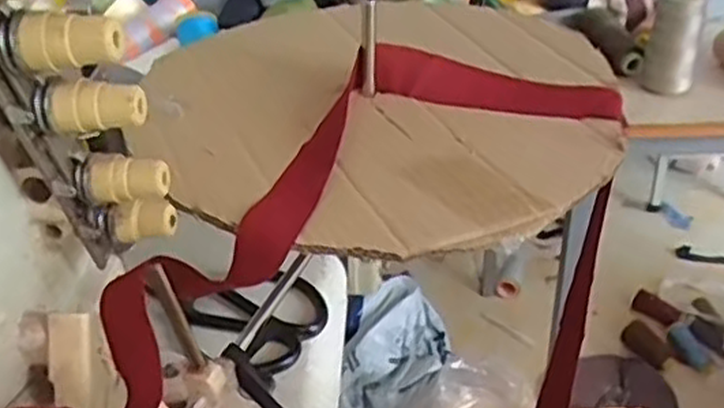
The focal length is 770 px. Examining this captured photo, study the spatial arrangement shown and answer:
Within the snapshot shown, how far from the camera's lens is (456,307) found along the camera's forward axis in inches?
60.69

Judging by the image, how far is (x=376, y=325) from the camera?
1320 mm

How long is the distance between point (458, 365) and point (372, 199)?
0.858 m

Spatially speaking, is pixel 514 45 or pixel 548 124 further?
pixel 514 45

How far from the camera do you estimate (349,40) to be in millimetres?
603

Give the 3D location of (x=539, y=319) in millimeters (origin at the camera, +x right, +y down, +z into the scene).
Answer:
(366, 239, 1572)

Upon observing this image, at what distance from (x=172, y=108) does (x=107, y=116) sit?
0.669 ft

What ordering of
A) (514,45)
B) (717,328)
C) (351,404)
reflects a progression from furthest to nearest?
(717,328) → (351,404) → (514,45)

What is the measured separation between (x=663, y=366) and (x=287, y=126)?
3.824 ft

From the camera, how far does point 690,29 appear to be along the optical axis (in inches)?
30.09

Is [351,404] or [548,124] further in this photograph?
[351,404]

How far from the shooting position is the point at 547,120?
19.78 inches

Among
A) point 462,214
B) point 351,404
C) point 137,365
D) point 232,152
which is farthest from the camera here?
point 351,404

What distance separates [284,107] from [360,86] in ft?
0.184

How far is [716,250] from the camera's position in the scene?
1.718 metres

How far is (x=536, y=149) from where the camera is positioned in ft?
1.543

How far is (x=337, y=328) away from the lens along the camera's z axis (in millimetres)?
577

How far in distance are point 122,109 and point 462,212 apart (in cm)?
19.8

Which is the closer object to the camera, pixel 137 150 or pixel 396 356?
pixel 137 150

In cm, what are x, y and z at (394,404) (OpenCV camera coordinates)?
(5.4, 33.2, 126.2)

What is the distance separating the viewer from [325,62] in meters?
0.581

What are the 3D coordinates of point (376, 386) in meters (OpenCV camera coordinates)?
(0.025, 0.306, 1.277)

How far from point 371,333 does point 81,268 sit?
3.024ft
